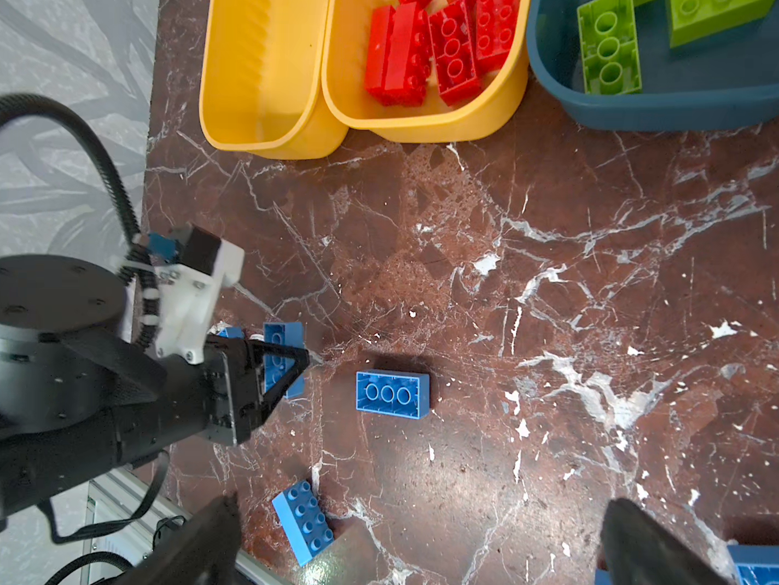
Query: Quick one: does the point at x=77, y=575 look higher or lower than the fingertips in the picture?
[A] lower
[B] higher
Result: A
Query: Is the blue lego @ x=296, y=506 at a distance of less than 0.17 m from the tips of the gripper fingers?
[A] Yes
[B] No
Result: B
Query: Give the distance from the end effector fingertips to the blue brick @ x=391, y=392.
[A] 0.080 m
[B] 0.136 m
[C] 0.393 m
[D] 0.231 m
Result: D
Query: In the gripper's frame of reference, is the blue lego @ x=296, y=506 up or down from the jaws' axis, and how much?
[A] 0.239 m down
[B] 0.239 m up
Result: A
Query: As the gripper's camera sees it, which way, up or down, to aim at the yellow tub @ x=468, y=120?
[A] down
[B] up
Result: B
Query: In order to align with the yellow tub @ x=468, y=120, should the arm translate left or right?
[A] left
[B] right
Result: B
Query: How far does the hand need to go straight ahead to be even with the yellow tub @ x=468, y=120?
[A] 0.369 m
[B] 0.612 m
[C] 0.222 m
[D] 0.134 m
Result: C
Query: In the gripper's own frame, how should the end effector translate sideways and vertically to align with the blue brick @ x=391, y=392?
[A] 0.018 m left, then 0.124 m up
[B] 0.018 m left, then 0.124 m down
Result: B
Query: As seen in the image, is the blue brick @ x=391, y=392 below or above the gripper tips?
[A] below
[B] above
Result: B
